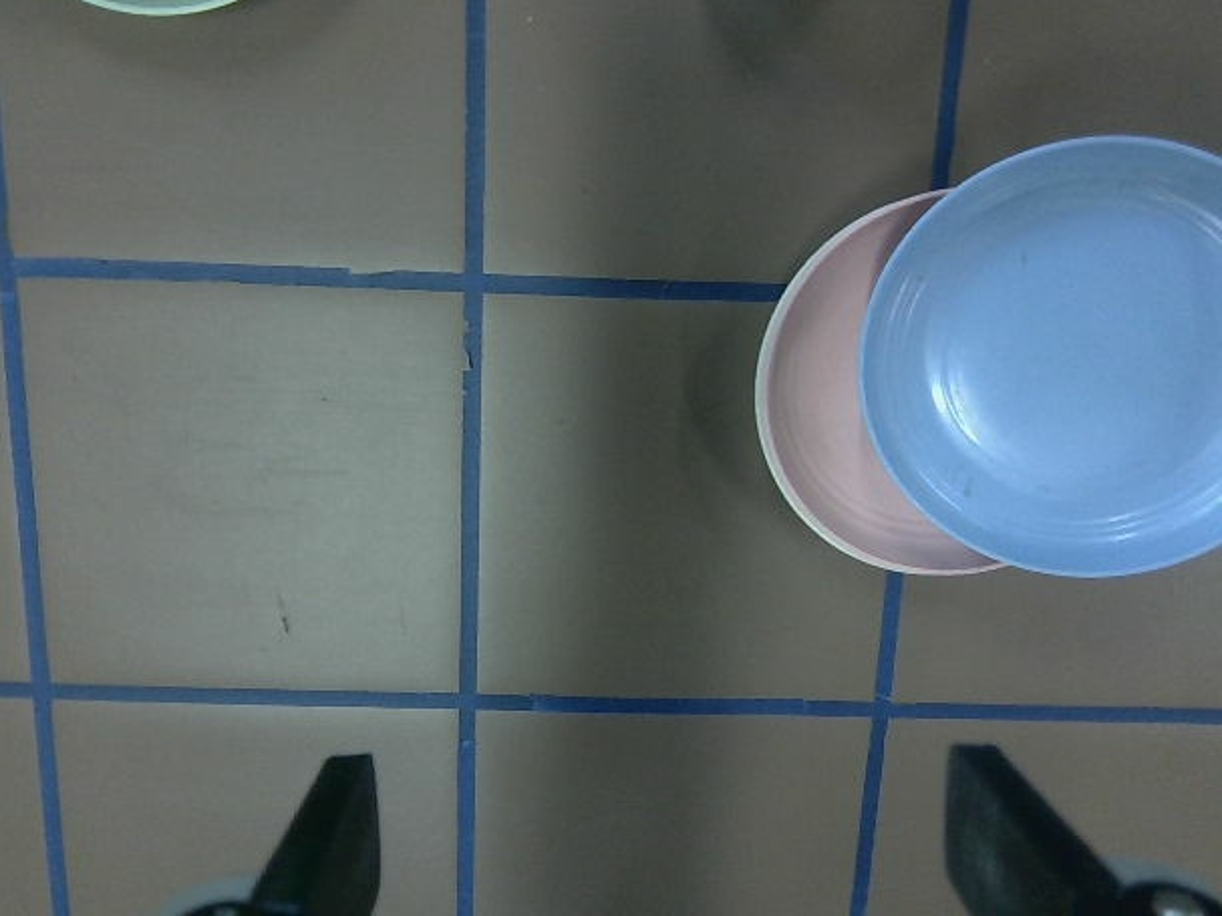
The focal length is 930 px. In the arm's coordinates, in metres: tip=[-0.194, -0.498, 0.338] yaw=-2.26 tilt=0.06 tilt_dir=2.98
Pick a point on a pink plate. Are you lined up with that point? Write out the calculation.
Pink plate: at (830, 474)
Spot straight below the gripper: (592, 438)
Gap right in the image: about 0.129 m
Gap up in the image: about -0.022 m
Image right, in the arm's axes = (cos(yaw), sin(yaw)) = (cos(-2.26), sin(-2.26)) = (-0.636, -0.772)
Image up, in the arm's axes = (-sin(yaw), cos(yaw)) = (0.772, -0.636)
Move = gap right * image right + gap up * image up = 0.129 * (-0.636, -0.772) + (-0.022) * (0.772, -0.636) = (-0.099, -0.086) m
Goal = tip + move = (-0.194, -0.498) + (-0.099, -0.086) = (-0.293, -0.584) m
Length of the move = sqrt((-0.099)^2 + (-0.086)^2) = 0.131 m
Lined up (within 0.02 m)? 0.131 >= 0.02, so no
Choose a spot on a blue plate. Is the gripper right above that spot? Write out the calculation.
Blue plate: at (1041, 353)
Spot straight below the gripper: (592, 438)
Gap right in the image: about 0.243 m
Gap up in the image: about 0.041 m
Image right, in the arm's axes = (cos(yaw), sin(yaw)) = (cos(-2.26), sin(-2.26)) = (-0.636, -0.772)
Image up, in the arm's axes = (-sin(yaw), cos(yaw)) = (0.772, -0.636)
Move = gap right * image right + gap up * image up = 0.243 * (-0.636, -0.772) + 0.041 * (0.772, -0.636) = (-0.123, -0.214) m
Goal = tip + move = (-0.194, -0.498) + (-0.123, -0.214) = (-0.317, -0.712) m
Length of the move = sqrt((-0.123)^2 + (-0.214)^2) = 0.247 m
Lined up (within 0.02 m)? 0.247 >= 0.02, so no
